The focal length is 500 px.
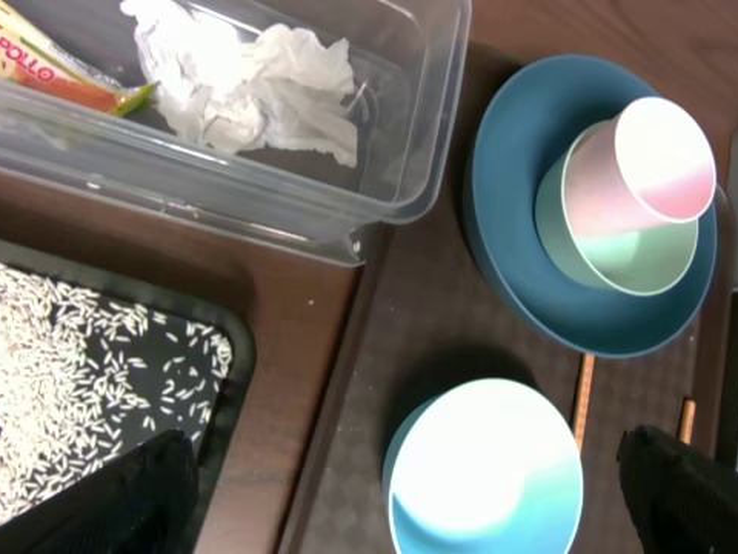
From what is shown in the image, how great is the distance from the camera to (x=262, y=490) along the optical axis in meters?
0.276

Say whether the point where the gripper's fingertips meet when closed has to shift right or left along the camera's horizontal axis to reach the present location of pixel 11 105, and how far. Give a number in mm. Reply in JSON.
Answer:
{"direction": "left", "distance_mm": 125}

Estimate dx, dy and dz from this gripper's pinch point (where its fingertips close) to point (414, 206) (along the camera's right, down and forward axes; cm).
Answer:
(1.4, -6.4, 11.7)

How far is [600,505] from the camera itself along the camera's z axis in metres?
0.337

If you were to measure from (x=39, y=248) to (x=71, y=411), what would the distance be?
0.083 m

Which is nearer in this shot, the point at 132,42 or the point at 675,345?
the point at 132,42

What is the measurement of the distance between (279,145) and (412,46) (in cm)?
9.4

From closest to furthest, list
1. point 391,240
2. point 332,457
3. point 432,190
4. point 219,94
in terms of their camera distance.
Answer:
point 432,190, point 219,94, point 332,457, point 391,240

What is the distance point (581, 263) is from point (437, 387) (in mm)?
120

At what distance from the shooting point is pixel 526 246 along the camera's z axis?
0.343m

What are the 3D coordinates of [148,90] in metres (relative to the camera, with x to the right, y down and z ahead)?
(-0.108, -0.092, 0.254)

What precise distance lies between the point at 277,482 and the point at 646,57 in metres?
0.446

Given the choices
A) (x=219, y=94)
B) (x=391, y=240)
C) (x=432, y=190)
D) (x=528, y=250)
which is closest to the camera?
(x=432, y=190)

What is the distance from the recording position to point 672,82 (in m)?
0.424

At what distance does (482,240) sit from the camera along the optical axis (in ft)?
0.954

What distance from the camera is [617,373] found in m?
0.358

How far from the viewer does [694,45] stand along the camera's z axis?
0.438 metres

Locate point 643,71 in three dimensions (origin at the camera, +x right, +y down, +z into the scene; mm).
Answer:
(238, -178, 415)

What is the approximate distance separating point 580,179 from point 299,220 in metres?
0.172

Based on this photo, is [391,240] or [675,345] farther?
[675,345]

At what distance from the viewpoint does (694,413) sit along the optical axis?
370 millimetres

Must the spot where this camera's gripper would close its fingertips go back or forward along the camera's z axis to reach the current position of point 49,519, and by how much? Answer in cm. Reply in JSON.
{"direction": "back", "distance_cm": 2.9}

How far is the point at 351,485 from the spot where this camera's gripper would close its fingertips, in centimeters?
21.3

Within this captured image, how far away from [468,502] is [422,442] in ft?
0.161

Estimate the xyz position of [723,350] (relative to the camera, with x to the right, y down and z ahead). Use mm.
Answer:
(284, 59, 378)

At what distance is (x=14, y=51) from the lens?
0.823ft

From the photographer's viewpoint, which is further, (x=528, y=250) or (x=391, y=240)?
(x=528, y=250)
